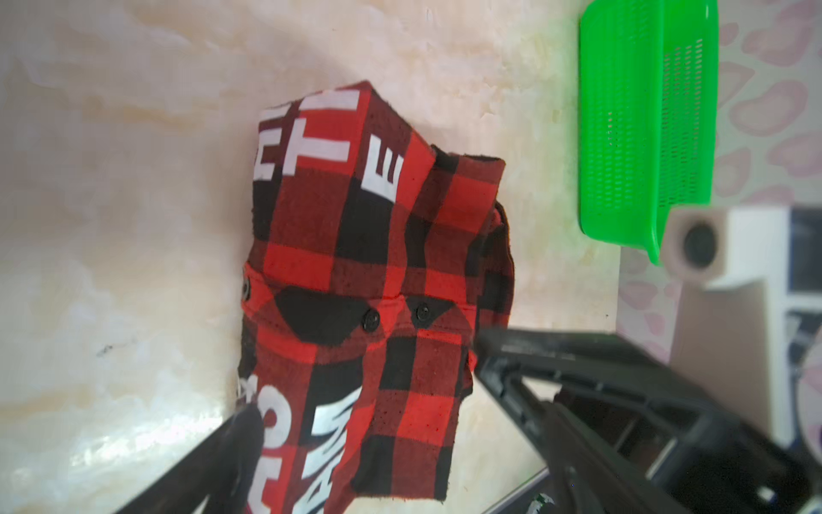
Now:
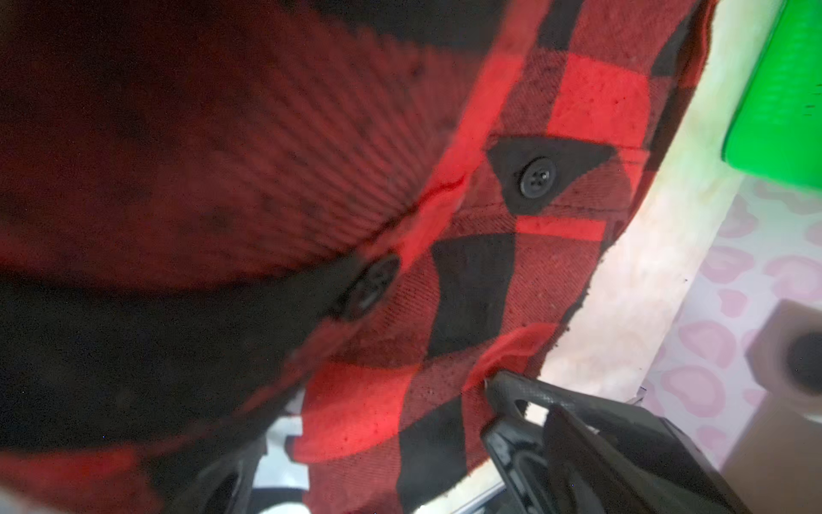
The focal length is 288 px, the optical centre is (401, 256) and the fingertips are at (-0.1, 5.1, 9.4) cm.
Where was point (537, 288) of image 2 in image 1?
[430, 366]
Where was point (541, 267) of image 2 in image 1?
[430, 354]
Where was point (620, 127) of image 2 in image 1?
[455, 294]
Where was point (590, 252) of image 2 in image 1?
[455, 349]
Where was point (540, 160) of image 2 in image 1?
[423, 305]
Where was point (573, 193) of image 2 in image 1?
[441, 320]
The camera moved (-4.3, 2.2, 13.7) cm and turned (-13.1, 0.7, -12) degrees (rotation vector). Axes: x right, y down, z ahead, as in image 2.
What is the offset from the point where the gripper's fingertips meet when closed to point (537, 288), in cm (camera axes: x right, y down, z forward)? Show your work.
Same point in image 1: (430, 366)
Lens distortion: small
Without the rotation = (430, 366) rotated by (13.1, -0.7, 12) degrees = (409, 299)
Disparity in x = 409 − 537 = -128 px
Pixels from centre = 409 − 401 = 8 px
Depth = (focal length × move right − pixels from centre × move ahead) / disparity = (288 × (-4.3) − 8 × 13.7) / (-128) = (-1238.4 − 109.6) / (-128) = -1348 / (-128) = 10.5 cm
Right of the camera = (x − centre x) × depth / focal length = (537 − 401) × 10.5 / 288 = 5.0 cm
Down from the camera = (y − centre y) × depth / focal length = (288 − 256) × 10.5 / 288 = 1.2 cm
From the fingertips = (right, down, depth) − fingertips = (5.0, 1.2, 10.5) − (-0.1, 5.1, 9.4) = (5.1, -3.9, 1.1) cm
Between the fingers? no
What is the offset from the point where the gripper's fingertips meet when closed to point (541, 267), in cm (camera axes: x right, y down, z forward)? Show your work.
Same point in image 1: (430, 354)
Lens distortion: small
Without the rotation = (430, 354) rotated by (13.1, -0.7, 12) degrees = (412, 288)
Disparity in x = 412 − 541 = -129 px
Pixels from centre = 412 − 401 = 11 px
Depth = (focal length × move right − pixels from centre × move ahead) / disparity = (288 × (-4.3) − 11 × 13.7) / (-129) = (-1238.4 − 150.7) / (-129) = -1389.1 / (-129) = 10.8 cm
Right of the camera = (x − centre x) × depth / focal length = (541 − 401) × 10.8 / 288 = 5.2 cm
Down from the camera = (y − centre y) × depth / focal length = (267 − 256) × 10.8 / 288 = 0.4 cm
From the fingertips = (right, down, depth) − fingertips = (5.2, 0.4, 10.8) − (-0.1, 5.1, 9.4) = (5.3, -4.7, 1.4) cm
Between the fingers? no
